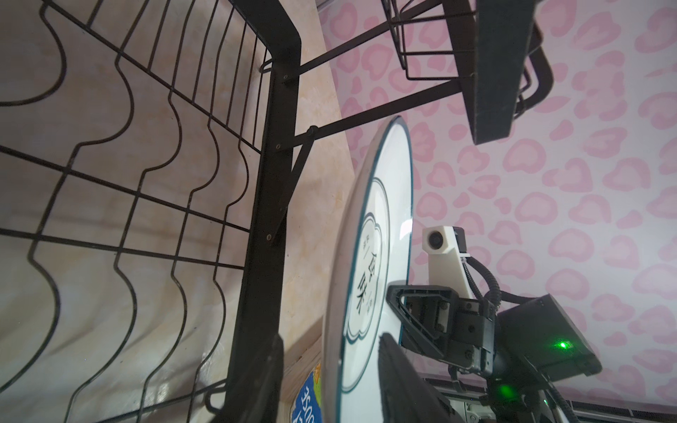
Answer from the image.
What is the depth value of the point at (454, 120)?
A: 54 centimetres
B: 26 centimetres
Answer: A
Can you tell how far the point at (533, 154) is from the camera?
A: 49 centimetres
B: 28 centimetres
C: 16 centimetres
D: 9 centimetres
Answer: A
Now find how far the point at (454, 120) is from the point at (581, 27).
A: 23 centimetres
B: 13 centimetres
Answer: A
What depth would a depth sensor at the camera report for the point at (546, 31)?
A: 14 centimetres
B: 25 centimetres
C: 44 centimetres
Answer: C
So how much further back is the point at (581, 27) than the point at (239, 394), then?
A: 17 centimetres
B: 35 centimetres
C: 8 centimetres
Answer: B
